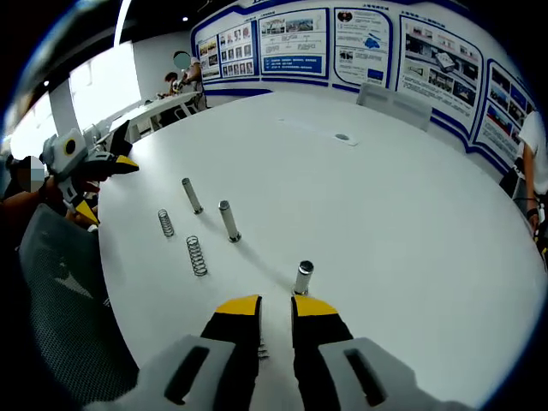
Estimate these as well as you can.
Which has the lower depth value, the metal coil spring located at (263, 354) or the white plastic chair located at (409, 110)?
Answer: The metal coil spring.
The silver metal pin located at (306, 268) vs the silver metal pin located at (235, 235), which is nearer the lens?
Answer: The silver metal pin located at (306, 268).
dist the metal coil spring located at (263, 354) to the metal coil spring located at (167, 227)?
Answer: 21 centimetres.
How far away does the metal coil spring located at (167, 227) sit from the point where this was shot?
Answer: 23 centimetres.
